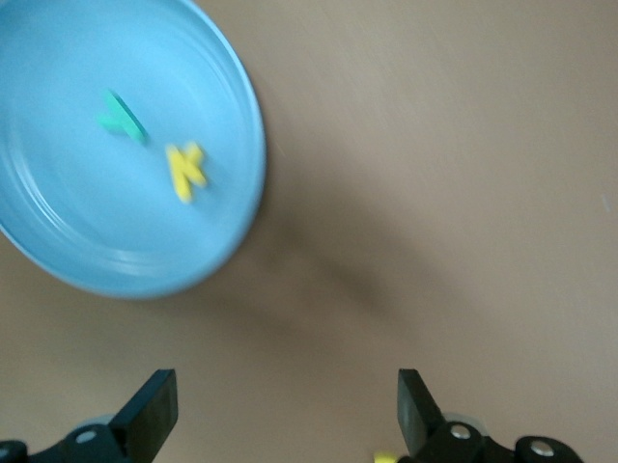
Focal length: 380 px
Q: Approach-axis distance from fingertips to the blue plate at x=77, y=222, please.
A: 101 mm.
Q: how do i move the hand so it points straight at the blue plate at x=77, y=222, left/right and up/down
A: Left by 154 mm / up by 63 mm.
